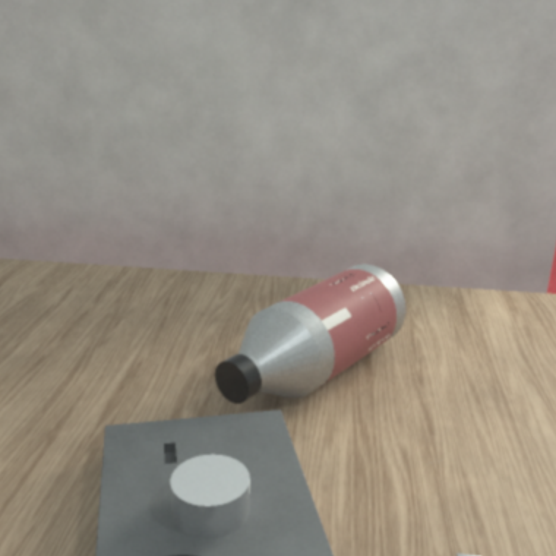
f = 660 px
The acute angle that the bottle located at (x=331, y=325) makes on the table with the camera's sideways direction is 51°.
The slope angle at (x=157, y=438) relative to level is 1°.
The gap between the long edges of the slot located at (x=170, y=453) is 0.007 meters.
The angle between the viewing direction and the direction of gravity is 68°.
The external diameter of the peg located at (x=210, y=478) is 0.039 meters.
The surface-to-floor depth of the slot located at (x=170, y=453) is 0.006 meters.
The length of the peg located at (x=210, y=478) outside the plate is 0.019 meters.
